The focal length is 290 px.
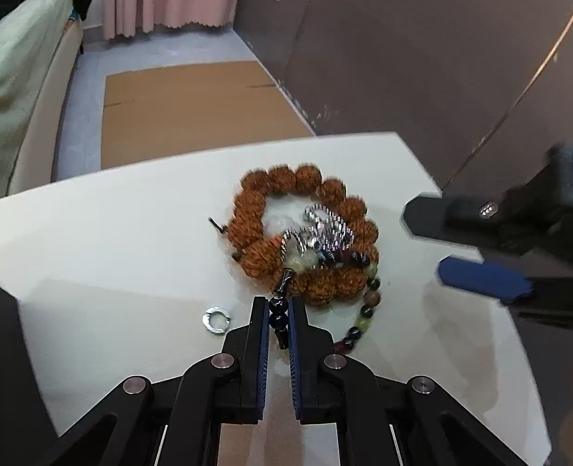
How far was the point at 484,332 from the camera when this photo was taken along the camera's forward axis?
0.16 m

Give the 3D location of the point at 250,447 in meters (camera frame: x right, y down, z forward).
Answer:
(-0.015, 0.097, 0.103)

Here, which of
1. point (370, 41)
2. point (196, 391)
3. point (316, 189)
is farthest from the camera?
point (370, 41)

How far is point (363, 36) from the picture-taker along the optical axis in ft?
2.01

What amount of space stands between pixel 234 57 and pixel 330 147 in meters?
1.18

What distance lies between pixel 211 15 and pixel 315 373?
62.41 inches

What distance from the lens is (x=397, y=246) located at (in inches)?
7.20

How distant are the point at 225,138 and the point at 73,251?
29.73 inches

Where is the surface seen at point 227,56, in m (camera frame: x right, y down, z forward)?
(-0.260, -0.802, 1.102)

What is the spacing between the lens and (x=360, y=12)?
0.59 meters

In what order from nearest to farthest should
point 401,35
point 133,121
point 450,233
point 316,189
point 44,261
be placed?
point 450,233 → point 44,261 → point 316,189 → point 401,35 → point 133,121

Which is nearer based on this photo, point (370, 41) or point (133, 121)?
point (370, 41)

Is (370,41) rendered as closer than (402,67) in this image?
No

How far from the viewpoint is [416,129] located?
0.58m

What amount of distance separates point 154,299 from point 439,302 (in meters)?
0.17

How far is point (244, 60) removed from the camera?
1111mm

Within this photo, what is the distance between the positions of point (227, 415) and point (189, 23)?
1732 mm

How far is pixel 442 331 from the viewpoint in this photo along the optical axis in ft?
0.52

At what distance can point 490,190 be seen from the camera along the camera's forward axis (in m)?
0.45

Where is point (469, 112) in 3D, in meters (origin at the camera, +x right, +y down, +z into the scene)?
(0.367, -0.236, 0.448)

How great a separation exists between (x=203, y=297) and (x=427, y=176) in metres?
0.21

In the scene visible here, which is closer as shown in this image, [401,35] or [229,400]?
[229,400]

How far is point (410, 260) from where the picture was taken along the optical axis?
0.18 metres
